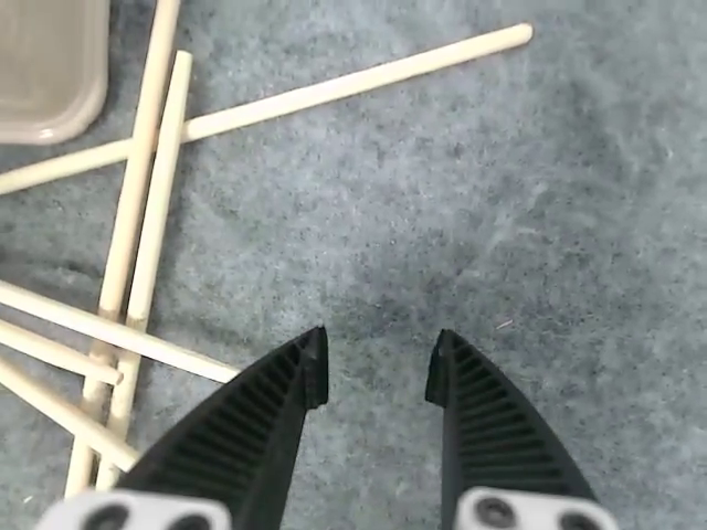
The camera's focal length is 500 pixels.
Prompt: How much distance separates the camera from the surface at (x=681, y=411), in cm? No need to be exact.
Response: 15 cm

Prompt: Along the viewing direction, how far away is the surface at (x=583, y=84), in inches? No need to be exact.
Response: 6 in

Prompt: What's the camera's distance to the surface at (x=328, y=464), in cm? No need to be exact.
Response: 15 cm

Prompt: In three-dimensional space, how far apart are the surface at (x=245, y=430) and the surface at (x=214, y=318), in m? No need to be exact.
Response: 0.06 m

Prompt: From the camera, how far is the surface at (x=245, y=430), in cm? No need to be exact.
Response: 9 cm

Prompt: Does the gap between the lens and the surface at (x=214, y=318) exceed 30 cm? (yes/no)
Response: no

